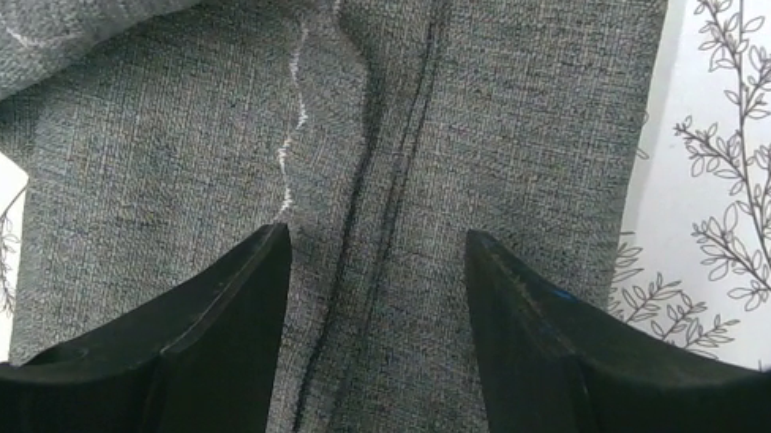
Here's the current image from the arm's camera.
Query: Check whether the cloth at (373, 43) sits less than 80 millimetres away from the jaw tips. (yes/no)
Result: Yes
